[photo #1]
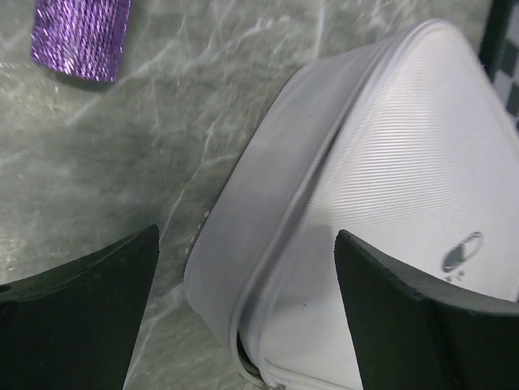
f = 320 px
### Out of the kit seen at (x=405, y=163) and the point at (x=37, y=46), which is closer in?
point at (x=37, y=46)

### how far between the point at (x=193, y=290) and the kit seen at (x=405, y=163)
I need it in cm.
15.2

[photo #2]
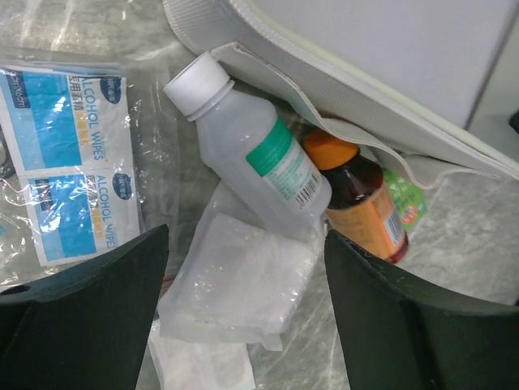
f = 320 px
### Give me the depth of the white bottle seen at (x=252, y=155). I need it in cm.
14.8

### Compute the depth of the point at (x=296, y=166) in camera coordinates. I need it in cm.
15.6

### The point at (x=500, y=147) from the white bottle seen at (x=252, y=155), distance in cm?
27.0

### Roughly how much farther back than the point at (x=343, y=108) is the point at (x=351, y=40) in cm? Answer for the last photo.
6.2

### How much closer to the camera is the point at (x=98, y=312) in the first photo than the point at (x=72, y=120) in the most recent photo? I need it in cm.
4.6

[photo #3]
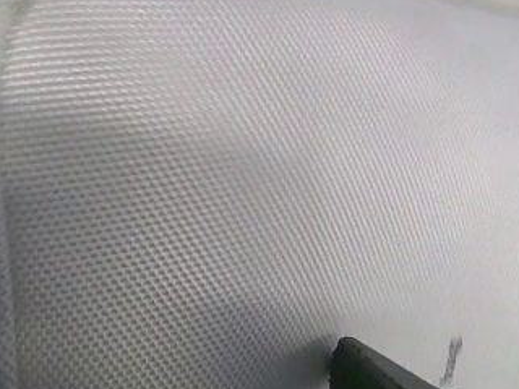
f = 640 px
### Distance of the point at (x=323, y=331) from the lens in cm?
14.9

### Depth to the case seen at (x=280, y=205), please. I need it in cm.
14.1

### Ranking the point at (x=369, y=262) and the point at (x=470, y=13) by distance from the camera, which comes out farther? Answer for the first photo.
point at (x=470, y=13)

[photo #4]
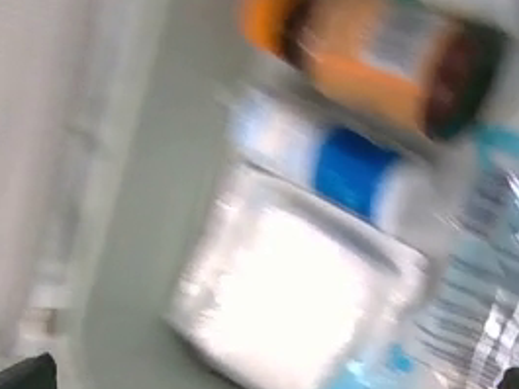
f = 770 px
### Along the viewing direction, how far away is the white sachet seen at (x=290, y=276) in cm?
33.1

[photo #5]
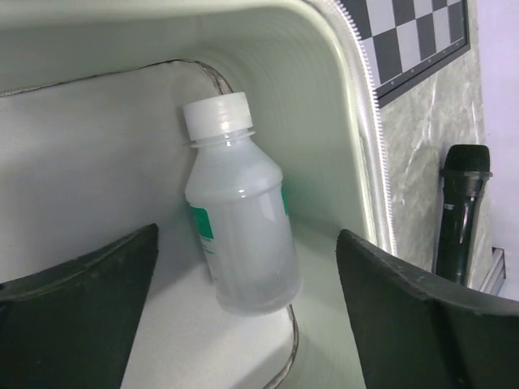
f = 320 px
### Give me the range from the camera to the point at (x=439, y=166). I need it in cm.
37.3

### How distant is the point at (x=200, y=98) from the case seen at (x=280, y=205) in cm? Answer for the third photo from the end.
2.9

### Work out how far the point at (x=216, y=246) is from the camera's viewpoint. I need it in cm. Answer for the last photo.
14.0

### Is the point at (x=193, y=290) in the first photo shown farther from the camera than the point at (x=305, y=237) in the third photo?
yes

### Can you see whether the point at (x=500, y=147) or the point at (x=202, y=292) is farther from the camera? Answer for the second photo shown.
point at (x=500, y=147)

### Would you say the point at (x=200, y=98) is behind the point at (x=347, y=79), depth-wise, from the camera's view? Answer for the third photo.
no

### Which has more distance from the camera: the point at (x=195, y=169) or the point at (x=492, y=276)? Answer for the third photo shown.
point at (x=492, y=276)

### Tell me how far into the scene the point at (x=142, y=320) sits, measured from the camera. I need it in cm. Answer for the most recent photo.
15.9

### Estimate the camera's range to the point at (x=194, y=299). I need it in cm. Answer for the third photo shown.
13.0

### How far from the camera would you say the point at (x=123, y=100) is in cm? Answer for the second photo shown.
14.5

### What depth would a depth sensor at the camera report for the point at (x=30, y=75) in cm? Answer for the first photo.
16.5

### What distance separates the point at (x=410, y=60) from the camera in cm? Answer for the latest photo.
26.6

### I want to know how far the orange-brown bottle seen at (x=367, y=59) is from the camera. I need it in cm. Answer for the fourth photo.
28.1

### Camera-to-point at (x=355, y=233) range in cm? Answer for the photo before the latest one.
32.5

